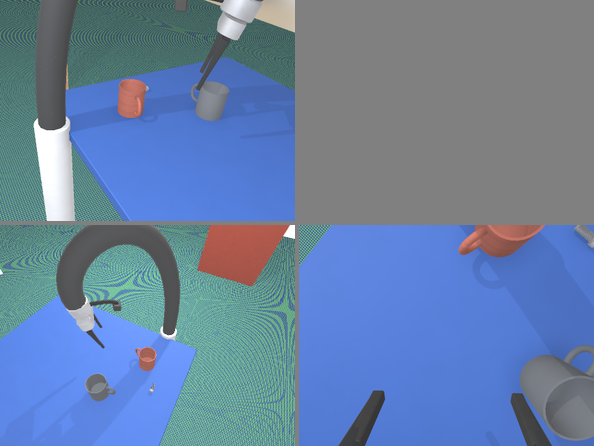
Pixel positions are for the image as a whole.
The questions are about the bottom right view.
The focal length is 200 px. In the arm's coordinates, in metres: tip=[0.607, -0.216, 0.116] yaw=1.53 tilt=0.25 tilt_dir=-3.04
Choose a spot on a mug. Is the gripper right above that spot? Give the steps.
Mug: pixel (571, 398)
Going straight down, the gripper lands at: (452, 344)
Gap right in the picture ≈ 0.185 m
Gap up in the picture ≈ -0.073 m
Picture right, in the arm's axes = (cos(yaw), sin(yaw)) = (cos(1.53), sin(1.53)) = (0.041, 0.999)
Picture up, in the arm's axes = (-sin(yaw), cos(yaw)) = (-0.999, 0.041)
Move = gap right × picture right + gap up × picture up = 0.185 × (0.041, 0.999) + (-0.073) × (-0.999, 0.041) = (0.081, 0.182) m
Target = tip + move = (0.607, -0.216) + (0.081, 0.182) = (0.688, -0.034) m
Length of the move = √(0.081² + 0.182²) = 0.199 m
Lined up (within 0.02 m)? 0.199 ≥ 0.02, so no
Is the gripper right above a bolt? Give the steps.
Bolt: pixel (589, 235)
Going straight down, the gripper lands at: (452, 344)
Gap right in the picture ≈ 0.191 m
Gap up in the picture ≈ 0.172 m
Picture right, in the arm's axes = (cos(yaw), sin(yaw)) = (cos(1.53), sin(1.53)) = (0.041, 0.999)
Picture up, in the arm's axes = (-sin(yaw), cos(yaw)) = (-0.999, 0.041)
Move = gap right × picture right + gap up × picture up = 0.191 × (0.041, 0.999) + 0.172 × (-0.999, 0.041) = (-0.164, 0.198) m
Target = tip + move = (0.607, -0.216) + (-0.164, 0.198) = (0.443, -0.018) m
Length of the move = √((-0.164)² + 0.198²) = 0.257 m
Lined up (within 0.02 m)? 0.257 ≥ 0.02, so no
